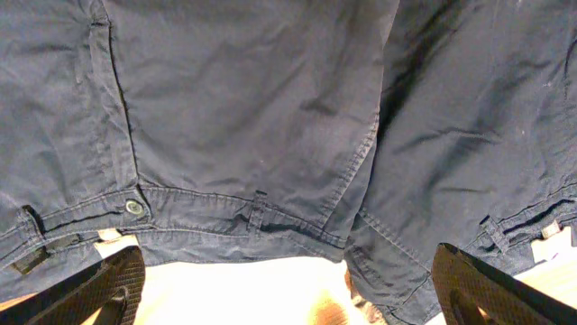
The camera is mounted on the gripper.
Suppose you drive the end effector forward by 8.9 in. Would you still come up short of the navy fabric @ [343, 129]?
No.

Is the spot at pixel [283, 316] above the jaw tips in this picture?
No.

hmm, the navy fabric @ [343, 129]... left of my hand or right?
Right.

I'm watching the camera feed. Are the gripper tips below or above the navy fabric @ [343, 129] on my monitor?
Below.

